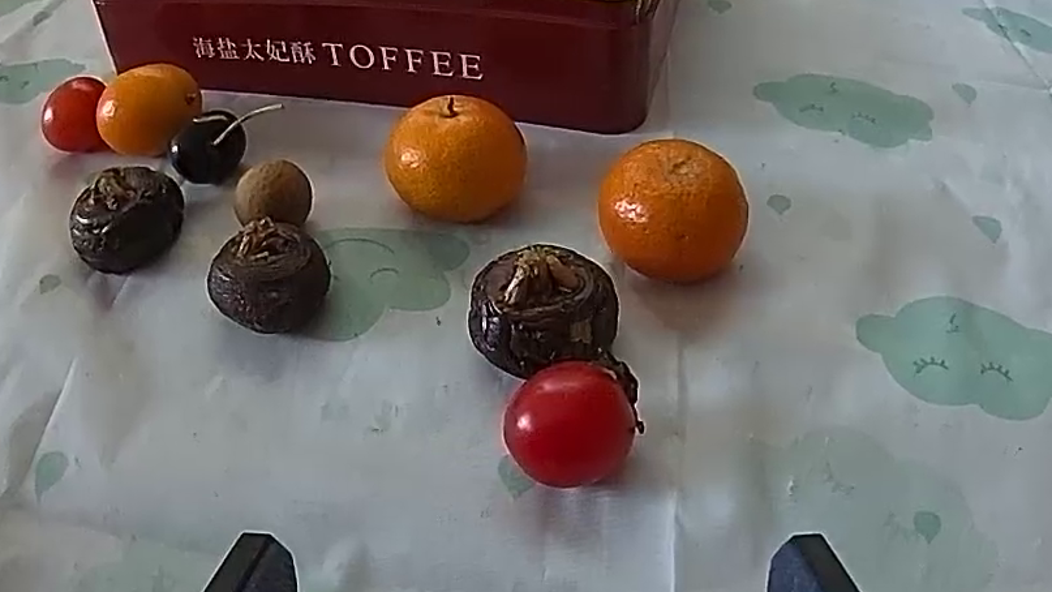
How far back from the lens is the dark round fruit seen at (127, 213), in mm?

The dark round fruit seen at (127, 213) sits about 221 millimetres away.

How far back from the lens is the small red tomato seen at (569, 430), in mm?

The small red tomato seen at (569, 430) sits about 172 millimetres away.

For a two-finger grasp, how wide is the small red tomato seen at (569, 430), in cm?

2.9 centimetres

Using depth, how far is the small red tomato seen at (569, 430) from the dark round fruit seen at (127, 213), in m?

About 0.152 metres apart.

